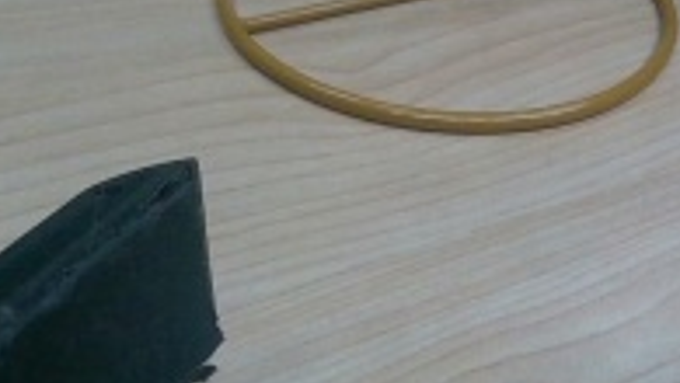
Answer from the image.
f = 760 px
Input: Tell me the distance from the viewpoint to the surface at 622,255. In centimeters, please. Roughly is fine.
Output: 18 centimetres
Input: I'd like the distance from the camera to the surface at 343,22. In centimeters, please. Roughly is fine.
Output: 25 centimetres
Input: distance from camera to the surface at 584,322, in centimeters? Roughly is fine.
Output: 16 centimetres
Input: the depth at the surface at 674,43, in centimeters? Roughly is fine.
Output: 24 centimetres
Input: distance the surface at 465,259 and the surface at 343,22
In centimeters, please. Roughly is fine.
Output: 11 centimetres
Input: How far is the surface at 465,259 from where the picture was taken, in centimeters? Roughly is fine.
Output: 18 centimetres
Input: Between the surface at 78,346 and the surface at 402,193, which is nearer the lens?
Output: the surface at 78,346
